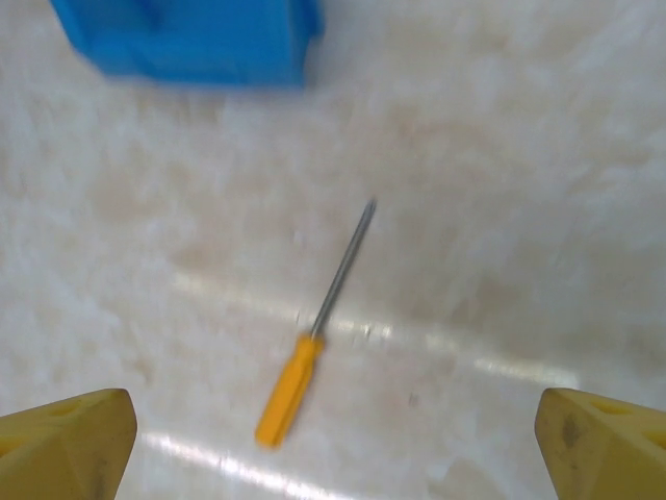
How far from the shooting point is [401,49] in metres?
0.291

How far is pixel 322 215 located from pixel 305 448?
14.8 cm

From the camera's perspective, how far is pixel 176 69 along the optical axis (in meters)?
0.271

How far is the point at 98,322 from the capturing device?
28.8 centimetres

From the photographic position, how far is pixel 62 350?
0.945 feet

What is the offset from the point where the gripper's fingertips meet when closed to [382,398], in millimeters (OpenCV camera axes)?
(29, 52, 154)

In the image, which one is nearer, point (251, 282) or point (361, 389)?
point (361, 389)

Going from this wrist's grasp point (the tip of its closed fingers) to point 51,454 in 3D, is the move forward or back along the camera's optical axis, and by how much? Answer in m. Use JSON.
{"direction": "back", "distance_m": 0.026}

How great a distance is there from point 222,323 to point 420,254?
0.138 meters

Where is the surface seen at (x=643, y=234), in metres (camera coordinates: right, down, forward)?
(0.185, -0.012, 0.241)

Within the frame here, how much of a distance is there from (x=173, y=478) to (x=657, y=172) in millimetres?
356

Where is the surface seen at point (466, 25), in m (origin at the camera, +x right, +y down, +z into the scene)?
(0.094, -0.162, 0.286)

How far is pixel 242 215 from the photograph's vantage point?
28.6 centimetres

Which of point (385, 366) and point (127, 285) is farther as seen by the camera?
point (127, 285)

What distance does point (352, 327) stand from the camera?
0.259 metres

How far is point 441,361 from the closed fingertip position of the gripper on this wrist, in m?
0.169

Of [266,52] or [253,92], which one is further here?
[253,92]

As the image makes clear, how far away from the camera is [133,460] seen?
0.261 m

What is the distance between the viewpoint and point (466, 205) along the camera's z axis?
26.2cm

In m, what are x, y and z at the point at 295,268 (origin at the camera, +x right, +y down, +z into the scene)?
(-0.025, 0.009, 0.272)

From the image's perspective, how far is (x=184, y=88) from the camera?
0.315 m

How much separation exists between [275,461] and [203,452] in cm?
4.8

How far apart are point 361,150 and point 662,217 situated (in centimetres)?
18.8

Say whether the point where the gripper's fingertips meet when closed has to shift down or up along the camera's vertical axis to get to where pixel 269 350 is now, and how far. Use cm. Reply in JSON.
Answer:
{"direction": "down", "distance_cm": 2.7}

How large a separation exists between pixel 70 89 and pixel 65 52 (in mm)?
37
